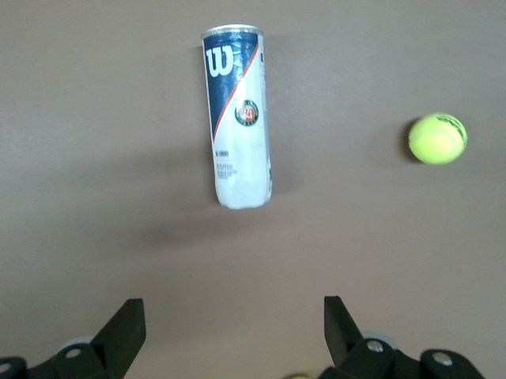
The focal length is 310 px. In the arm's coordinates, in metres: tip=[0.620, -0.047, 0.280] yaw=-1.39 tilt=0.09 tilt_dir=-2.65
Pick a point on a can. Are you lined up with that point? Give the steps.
Can: at (232, 46)
Spot straight below the gripper: (239, 203)
Offset right in the image ≈ -0.004 m
Offset up in the image ≈ 0.180 m
Image right, in the arm's axes = (cos(yaw), sin(yaw)) = (cos(-1.39), sin(-1.39)) = (0.180, -0.984)
Image up, in the arm's axes = (-sin(yaw), cos(yaw)) = (0.984, 0.180)
Move = offset right × image right + offset up × image up = -0.004 × (0.180, -0.984) + 0.180 × (0.984, 0.180) = (0.176, 0.036) m
Goal = tip + move = (0.620, -0.047) + (0.176, 0.036) = (0.796, -0.011) m
Length of the move = √(0.176² + 0.036²) = 0.180 m
Lined up (within 0.02 m)? 0.180 ≥ 0.02, so no
